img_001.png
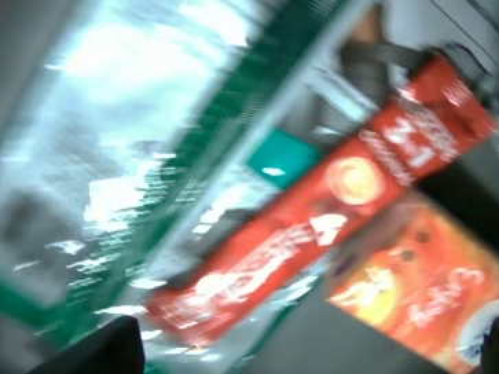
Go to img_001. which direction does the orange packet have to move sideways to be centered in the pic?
Left.
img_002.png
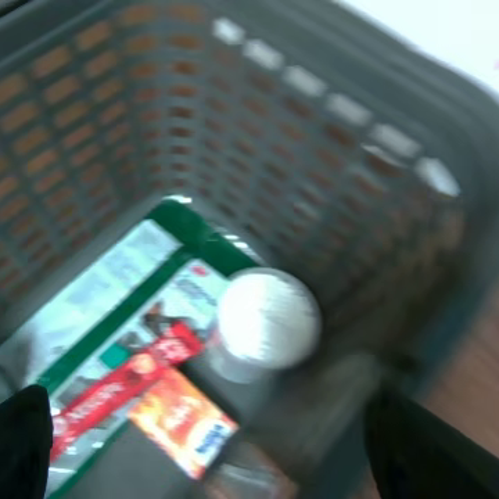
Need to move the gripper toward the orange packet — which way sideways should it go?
Left.
